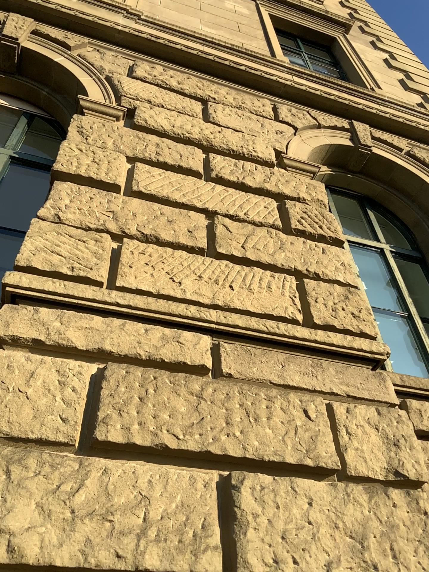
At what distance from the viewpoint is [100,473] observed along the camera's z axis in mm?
2041

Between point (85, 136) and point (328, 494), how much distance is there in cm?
323

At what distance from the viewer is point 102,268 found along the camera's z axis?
2953 mm

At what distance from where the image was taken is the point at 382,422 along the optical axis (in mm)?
2781

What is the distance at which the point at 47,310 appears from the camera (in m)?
2.59

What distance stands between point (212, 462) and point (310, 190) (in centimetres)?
291

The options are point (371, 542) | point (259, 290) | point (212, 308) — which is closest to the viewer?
point (371, 542)

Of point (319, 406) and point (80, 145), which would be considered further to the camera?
point (80, 145)

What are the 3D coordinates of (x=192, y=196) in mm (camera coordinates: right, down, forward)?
(-172, -674, 3822)

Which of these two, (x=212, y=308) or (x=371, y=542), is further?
(x=212, y=308)

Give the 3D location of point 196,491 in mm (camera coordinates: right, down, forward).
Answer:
(-76, 952, 2143)

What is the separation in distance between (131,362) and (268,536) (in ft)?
3.44

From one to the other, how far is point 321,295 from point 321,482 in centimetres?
142

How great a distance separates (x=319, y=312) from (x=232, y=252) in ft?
2.47

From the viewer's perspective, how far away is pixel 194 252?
10.9ft

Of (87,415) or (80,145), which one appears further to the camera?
(80,145)

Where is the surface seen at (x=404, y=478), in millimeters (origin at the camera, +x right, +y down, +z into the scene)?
(1022, 1059, 2547)

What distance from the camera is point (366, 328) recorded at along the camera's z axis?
3293 millimetres

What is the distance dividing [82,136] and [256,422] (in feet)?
9.11

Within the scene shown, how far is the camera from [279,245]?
3.70 meters

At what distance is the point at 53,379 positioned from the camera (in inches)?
91.1

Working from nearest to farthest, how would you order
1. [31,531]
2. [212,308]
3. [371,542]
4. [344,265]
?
[31,531] < [371,542] < [212,308] < [344,265]

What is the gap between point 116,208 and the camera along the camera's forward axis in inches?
134
